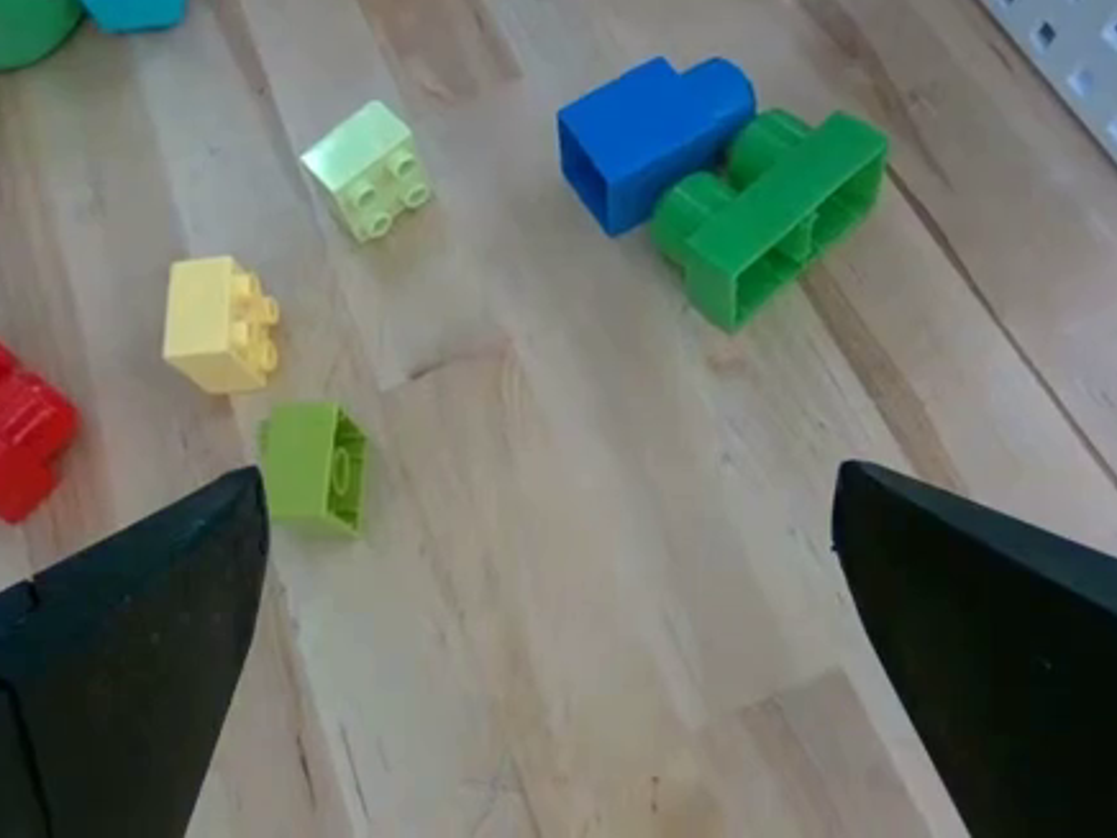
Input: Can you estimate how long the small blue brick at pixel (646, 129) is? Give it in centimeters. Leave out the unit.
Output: 6.0
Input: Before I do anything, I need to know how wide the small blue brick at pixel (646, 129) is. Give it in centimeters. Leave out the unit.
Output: 3.6
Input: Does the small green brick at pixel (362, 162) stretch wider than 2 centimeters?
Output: yes
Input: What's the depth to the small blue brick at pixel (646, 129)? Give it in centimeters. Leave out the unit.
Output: 24.8
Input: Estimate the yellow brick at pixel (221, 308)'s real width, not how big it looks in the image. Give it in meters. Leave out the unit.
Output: 0.029
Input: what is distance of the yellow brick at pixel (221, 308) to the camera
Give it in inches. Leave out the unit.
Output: 9.6
